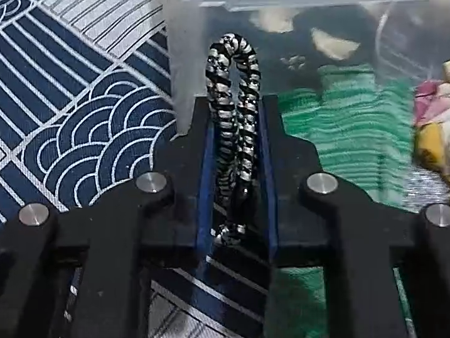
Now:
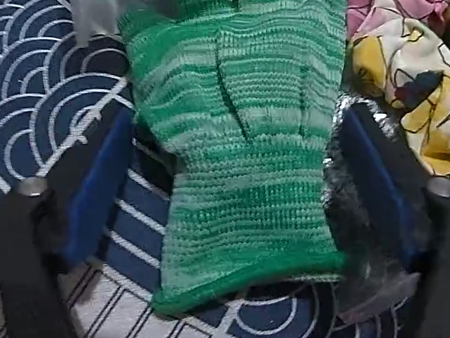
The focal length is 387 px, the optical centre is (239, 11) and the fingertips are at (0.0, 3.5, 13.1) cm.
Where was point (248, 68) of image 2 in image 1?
[337, 160]
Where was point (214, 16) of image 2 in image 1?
[302, 110]
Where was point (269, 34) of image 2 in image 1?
[352, 130]
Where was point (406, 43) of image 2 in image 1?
out of view
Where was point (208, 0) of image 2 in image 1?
[297, 98]
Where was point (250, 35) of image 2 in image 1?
[336, 130]
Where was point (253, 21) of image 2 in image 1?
[337, 115]
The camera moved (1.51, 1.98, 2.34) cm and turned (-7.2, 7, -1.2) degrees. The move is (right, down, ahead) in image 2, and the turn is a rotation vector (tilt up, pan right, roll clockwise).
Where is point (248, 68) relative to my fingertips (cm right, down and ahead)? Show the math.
In image 1: (337, 160)
Lens distortion: too large to triangulate
Depth ~ 11.1 cm
Right of the camera = (x - centre x) * depth / focal length = (248 - 239) * 11.1 / 387 = 0.3 cm
Down from the camera = (y - centre y) * depth / focal length = (68 - 11) * 11.1 / 387 = 1.6 cm
Offset = (right, down, depth) - fingertips = (0.3, 1.6, 11.1) - (0.0, 3.5, 13.1) = (0.3, -1.9, -2.0) cm
Would closing now pinch that exact spot? no
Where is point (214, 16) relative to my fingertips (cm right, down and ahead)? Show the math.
In image 1: (302, 110)
Lens distortion: too large to triangulate
Depth ~ 13.5 cm
Right of the camera = (x - centre x) * depth / focal length = (214 - 239) * 13.5 / 387 = -0.9 cm
Down from the camera = (y - centre y) * depth / focal length = (16 - 11) * 13.5 / 387 = 0.2 cm
Offset = (right, down, depth) - fingertips = (-0.9, 0.2, 13.5) - (0.0, 3.5, 13.1) = (-0.9, -3.3, 0.4) cm
Would closing now pinch that exact spot? no
